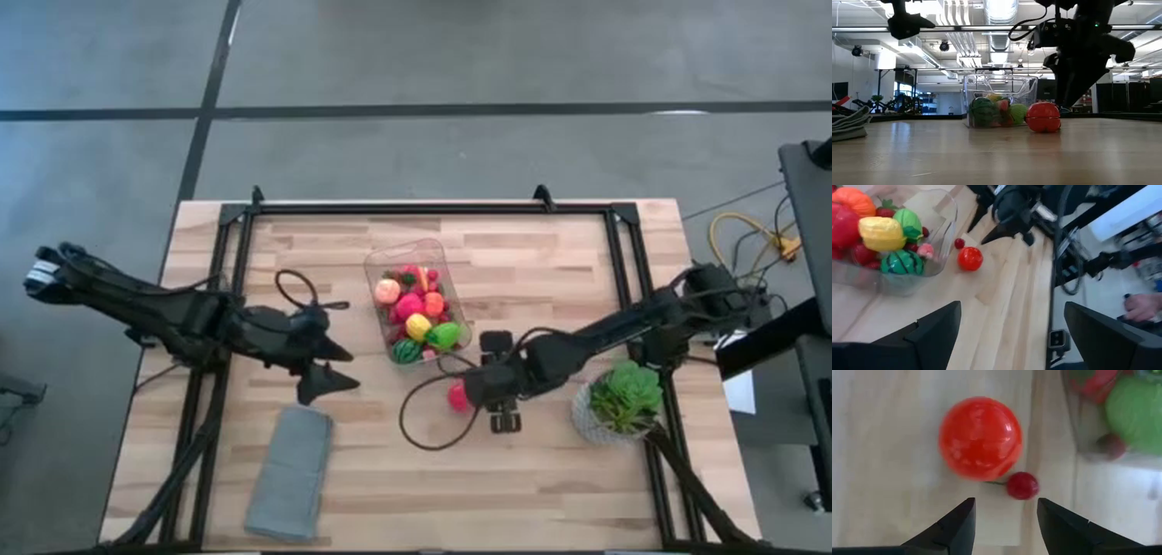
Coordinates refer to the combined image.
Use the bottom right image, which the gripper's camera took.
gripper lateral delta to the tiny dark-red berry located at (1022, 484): 1.0 centimeters to the right.
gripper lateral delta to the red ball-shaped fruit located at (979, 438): 1.8 centimeters to the left.
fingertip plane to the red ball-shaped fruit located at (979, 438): 1.0 centimeters.
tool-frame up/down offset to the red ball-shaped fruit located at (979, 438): 3.7 centimeters up.
